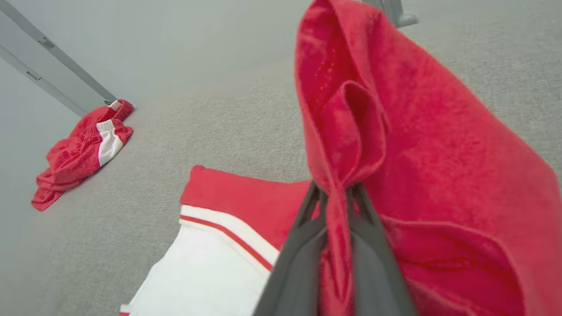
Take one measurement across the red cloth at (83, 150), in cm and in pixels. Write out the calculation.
Actual size ≈ 22.6 cm
Opposite edges: (32, 203), (130, 104)
Size in the image = √((130 - 32)² + (203 - 104)²) = 139 px
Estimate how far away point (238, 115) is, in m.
0.353
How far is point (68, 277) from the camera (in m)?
0.307
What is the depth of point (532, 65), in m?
0.227
